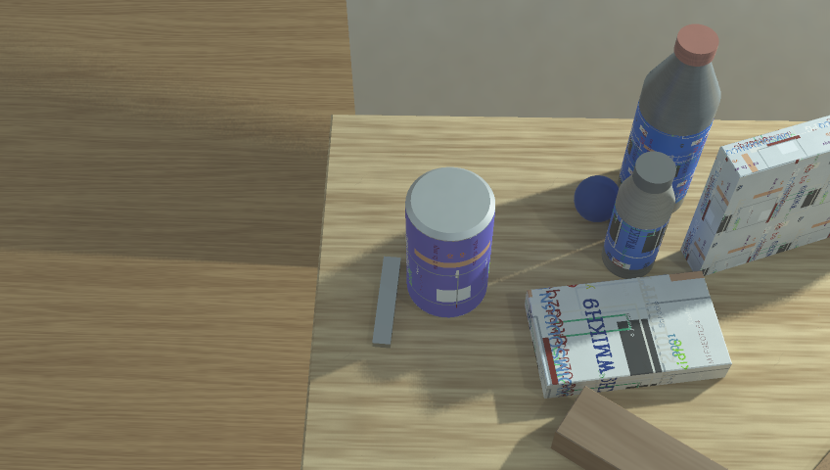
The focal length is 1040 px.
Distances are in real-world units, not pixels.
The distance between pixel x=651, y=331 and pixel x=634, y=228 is 81 millimeters.
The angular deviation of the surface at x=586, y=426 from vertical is 90 deg.
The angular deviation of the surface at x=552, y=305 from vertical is 90 deg.
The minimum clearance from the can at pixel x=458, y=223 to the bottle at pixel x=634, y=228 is 100 millimeters.
